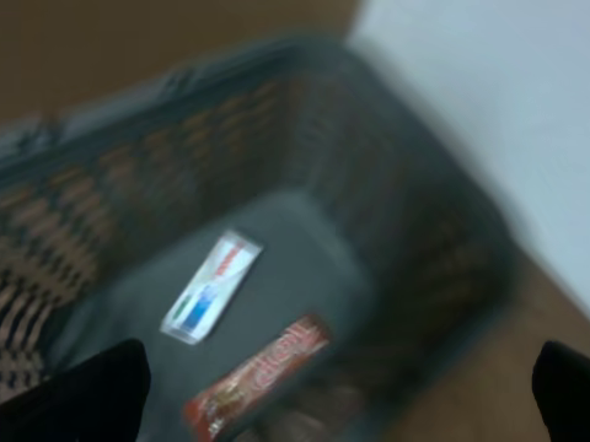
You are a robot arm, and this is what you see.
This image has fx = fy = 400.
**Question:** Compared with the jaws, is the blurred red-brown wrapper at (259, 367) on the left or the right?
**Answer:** left

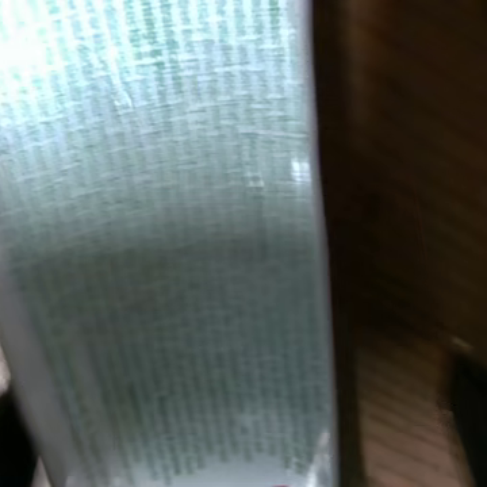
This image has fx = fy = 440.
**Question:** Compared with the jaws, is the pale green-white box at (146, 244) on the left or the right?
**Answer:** left

